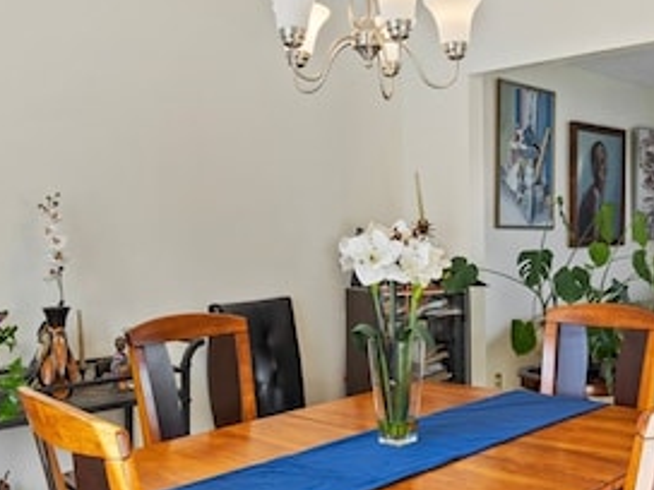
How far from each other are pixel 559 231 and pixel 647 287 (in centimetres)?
124

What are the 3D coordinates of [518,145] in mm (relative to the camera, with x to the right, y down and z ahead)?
(1138, -590, 4732)

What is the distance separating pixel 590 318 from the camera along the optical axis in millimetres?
2564

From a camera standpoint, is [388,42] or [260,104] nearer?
[388,42]

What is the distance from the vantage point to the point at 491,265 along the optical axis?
460 cm

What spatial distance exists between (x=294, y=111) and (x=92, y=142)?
40.8 inches

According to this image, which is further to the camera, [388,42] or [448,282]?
[448,282]

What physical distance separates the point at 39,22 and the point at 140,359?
1468 mm

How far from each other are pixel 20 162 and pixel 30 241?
29 cm

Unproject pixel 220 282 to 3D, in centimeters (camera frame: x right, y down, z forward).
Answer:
(-46, 17, 366)

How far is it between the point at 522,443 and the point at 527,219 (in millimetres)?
3039

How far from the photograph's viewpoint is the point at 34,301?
313 centimetres

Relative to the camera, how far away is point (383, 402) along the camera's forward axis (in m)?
1.99

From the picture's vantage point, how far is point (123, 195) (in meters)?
3.36

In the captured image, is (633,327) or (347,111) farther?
(347,111)

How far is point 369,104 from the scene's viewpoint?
4.27 metres

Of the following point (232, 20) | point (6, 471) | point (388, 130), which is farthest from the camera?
point (388, 130)

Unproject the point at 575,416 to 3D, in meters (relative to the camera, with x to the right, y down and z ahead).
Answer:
(0.69, 0.48, 2.19)

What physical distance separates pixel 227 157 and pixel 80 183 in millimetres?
692

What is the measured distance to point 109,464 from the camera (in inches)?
51.1

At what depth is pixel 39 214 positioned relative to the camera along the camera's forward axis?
3.12 meters

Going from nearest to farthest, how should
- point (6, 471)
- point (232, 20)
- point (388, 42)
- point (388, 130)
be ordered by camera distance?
point (388, 42), point (6, 471), point (232, 20), point (388, 130)

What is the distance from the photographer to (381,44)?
214cm
